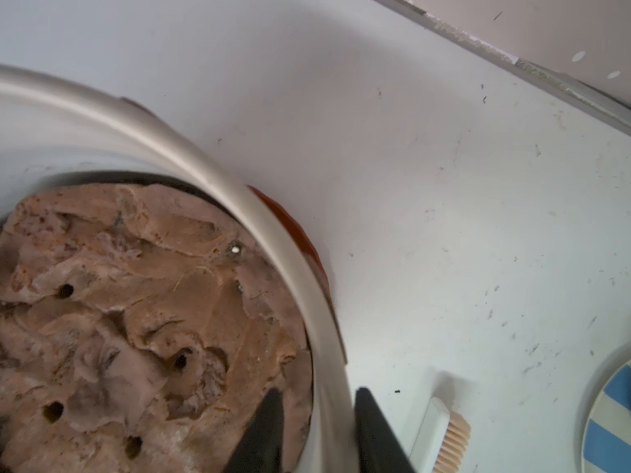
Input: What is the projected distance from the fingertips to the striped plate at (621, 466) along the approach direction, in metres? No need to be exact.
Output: 0.10 metres.
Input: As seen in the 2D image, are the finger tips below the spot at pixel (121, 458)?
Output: No.
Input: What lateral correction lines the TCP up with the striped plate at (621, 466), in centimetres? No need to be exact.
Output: 31 centimetres to the right.
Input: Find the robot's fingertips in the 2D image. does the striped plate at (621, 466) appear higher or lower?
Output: Lower.
